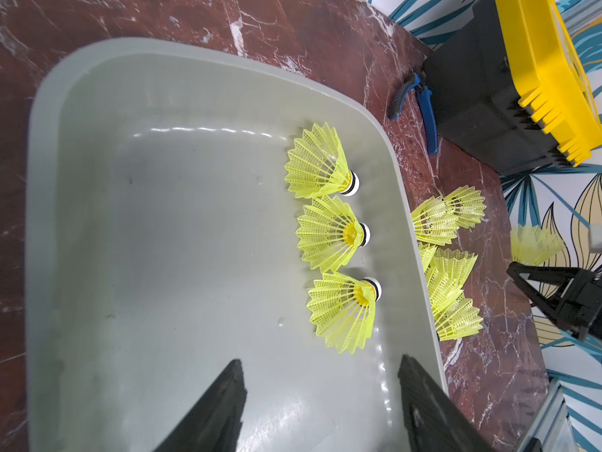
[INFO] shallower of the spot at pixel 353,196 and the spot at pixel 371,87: The spot at pixel 353,196.
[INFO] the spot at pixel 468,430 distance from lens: 0.059 m.
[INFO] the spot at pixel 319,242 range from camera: 0.239 m.
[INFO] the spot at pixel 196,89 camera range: 0.180 m.
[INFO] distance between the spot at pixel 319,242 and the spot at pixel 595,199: 0.665 m.
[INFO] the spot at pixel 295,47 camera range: 0.295 m.
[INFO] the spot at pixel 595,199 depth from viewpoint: 0.487 m.
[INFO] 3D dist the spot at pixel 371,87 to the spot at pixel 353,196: 0.180 m.
